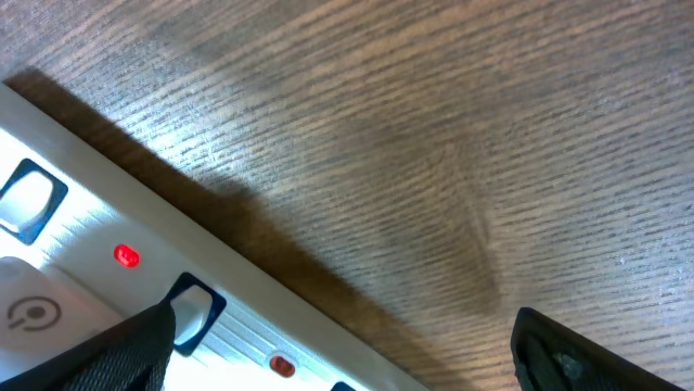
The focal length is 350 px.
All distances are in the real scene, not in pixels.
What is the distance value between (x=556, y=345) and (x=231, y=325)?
0.081 m

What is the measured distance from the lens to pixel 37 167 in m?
0.095

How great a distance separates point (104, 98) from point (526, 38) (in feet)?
0.393

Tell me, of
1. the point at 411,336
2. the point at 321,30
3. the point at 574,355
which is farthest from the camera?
the point at 411,336

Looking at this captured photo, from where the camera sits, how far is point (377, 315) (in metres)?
0.113

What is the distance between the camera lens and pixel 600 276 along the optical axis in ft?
0.318

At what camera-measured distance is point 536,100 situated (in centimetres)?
8.7

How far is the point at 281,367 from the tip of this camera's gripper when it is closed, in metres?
0.023

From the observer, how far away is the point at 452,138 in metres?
0.093

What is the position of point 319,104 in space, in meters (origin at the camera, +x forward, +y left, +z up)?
(0.097, 0.007, 0.025)

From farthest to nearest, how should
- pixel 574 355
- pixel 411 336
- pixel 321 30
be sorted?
pixel 411 336
pixel 321 30
pixel 574 355

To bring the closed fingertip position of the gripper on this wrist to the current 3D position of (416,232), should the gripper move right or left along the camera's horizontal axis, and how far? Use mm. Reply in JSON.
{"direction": "right", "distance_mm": 22}

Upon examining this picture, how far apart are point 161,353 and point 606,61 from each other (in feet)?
0.425

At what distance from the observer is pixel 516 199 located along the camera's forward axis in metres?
0.095

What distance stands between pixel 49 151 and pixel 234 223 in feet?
0.177

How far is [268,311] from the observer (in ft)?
0.325

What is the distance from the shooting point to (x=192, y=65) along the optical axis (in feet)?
0.327

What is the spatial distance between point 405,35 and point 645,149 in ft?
0.215

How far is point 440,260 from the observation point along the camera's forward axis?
0.341ft

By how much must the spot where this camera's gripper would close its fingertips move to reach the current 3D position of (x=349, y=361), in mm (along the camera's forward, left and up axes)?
(7, -2, -14)

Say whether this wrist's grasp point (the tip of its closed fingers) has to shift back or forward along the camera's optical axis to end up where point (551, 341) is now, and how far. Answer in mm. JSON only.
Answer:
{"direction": "back", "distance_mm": 17}

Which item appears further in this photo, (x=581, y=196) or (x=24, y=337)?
(x=581, y=196)

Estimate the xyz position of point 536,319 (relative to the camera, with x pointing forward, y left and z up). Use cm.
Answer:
(8.5, -4.7, -3.0)

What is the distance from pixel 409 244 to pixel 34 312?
92mm

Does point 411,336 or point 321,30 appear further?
point 411,336

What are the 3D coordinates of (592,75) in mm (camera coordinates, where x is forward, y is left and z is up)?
(83, -59, 28)

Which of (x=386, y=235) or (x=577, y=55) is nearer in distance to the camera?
(x=577, y=55)
